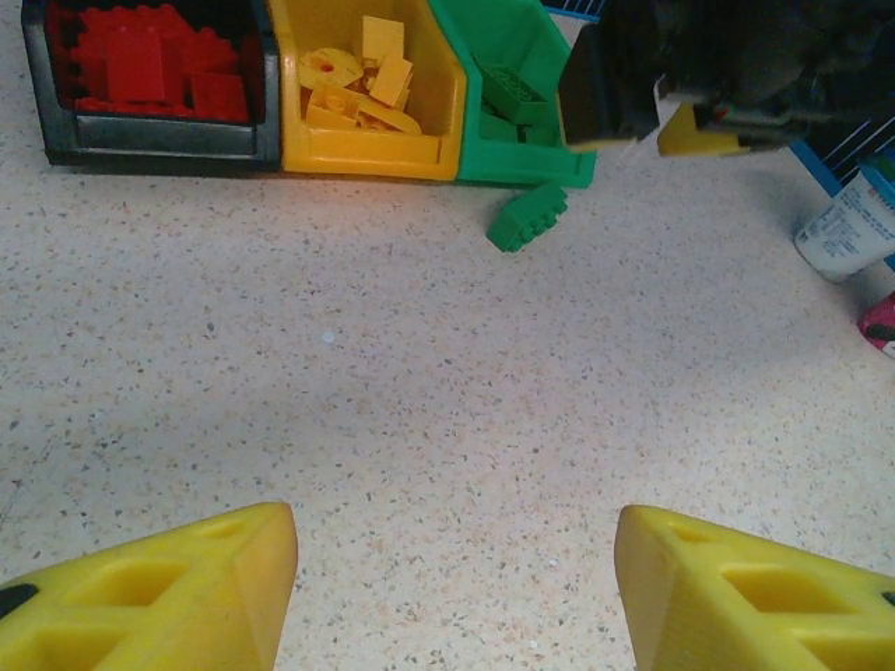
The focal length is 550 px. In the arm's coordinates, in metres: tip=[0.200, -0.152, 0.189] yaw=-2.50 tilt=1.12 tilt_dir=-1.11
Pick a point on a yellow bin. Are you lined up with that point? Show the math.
Yellow bin: at (305, 24)
Spot straight below the gripper: (304, 640)
Error right in the picture ≈ -0.073 m
Error up in the picture ≈ 0.409 m
Picture right, in the arm's axes = (cos(yaw), sin(yaw)) = (cos(-2.50), sin(-2.50)) = (-0.801, -0.598)
Picture up, in the arm's axes = (-sin(yaw), cos(yaw)) = (0.598, -0.801)
Move = error right × picture right + error up × picture up = -0.073 × (-0.801, -0.598) + 0.409 × (0.598, -0.801) = (0.303, -0.284) m
New position = tip + move = (0.200, -0.152) + (0.303, -0.284) = (0.503, -0.436) m
Distance to move = √(0.303² + (-0.284)²) = 0.415 m
Lined up (within 0.02 m)? 0.415 ≥ 0.02, so no
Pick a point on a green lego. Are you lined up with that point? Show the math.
Green lego: at (529, 215)
Spot straight below the gripper: (304, 640)
Error right in the picture ≈ 0.108 m
Error up in the picture ≈ 0.267 m
Picture right, in the arm's axes = (cos(yaw), sin(yaw)) = (cos(-2.50), sin(-2.50)) = (-0.801, -0.598)
Picture up, in the arm's axes = (-sin(yaw), cos(yaw)) = (0.598, -0.801)
Move = error right × picture right + error up × picture up = 0.108 × (-0.801, -0.598) + 0.267 × (0.598, -0.801) = (0.073, -0.278) m
New position = tip + move = (0.200, -0.152) + (0.073, -0.278) = (0.273, -0.430) m
Distance to move = √(0.073² + (-0.278)²) = 0.287 m
Lined up (within 0.02 m)? 0.287 ≥ 0.02, so no
